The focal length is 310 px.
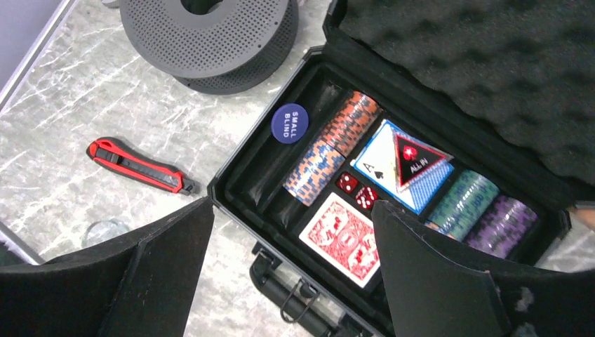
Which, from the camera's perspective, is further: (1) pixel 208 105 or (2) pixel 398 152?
(1) pixel 208 105

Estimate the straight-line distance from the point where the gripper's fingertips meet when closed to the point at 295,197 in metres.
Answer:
0.210

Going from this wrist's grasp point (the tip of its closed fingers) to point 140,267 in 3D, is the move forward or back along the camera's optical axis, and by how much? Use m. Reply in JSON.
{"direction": "back", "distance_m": 0.064}

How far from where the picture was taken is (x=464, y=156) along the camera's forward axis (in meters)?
0.318

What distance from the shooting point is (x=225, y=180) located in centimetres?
34.8

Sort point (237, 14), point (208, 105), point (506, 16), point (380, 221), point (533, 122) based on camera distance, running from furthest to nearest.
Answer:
1. point (208, 105)
2. point (237, 14)
3. point (533, 122)
4. point (506, 16)
5. point (380, 221)

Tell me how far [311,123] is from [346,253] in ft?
0.514

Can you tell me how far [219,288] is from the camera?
0.384 metres

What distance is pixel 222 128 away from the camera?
0.394m

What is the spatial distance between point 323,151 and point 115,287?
0.270m

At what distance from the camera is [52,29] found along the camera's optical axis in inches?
17.90

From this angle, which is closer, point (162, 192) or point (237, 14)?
point (237, 14)

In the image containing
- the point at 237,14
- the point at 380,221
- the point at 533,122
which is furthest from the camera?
the point at 237,14

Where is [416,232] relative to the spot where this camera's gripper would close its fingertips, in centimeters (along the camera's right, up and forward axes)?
(4.3, -0.3, -5.0)

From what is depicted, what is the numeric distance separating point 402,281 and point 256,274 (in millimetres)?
281

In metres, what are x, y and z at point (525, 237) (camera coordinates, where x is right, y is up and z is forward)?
(0.228, -0.072, 0.308)

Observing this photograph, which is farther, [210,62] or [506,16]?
[210,62]

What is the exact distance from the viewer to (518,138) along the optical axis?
0.944 feet

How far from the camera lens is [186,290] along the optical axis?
117 mm

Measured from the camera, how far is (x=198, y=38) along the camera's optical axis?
334 millimetres

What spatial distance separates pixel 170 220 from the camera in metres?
0.112

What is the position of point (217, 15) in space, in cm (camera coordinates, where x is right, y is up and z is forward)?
(-9.4, 16.6, 33.3)

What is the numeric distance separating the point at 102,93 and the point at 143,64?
71mm

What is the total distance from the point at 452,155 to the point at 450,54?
0.103 m

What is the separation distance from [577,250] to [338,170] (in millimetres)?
280

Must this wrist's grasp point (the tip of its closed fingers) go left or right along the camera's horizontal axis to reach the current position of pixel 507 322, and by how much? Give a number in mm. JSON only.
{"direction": "right", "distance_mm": 43}

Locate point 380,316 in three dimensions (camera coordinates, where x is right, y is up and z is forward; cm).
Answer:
(8.2, -15.8, 32.0)
